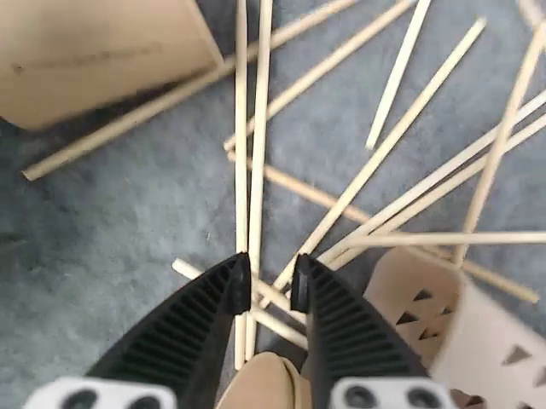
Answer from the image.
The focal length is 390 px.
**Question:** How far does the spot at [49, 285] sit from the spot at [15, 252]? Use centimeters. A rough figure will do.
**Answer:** 2 centimetres.

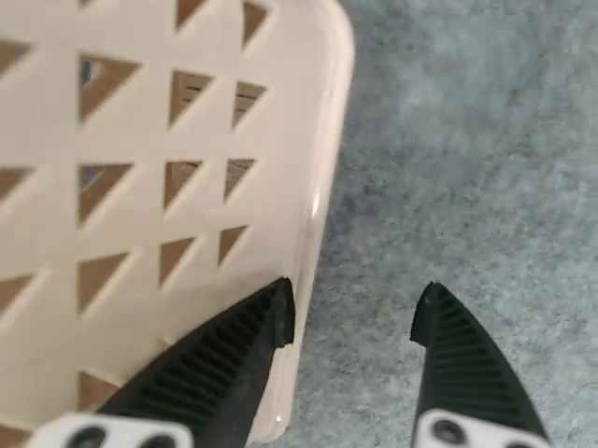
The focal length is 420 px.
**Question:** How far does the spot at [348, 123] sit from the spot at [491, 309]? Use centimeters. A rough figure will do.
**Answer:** 11 centimetres.

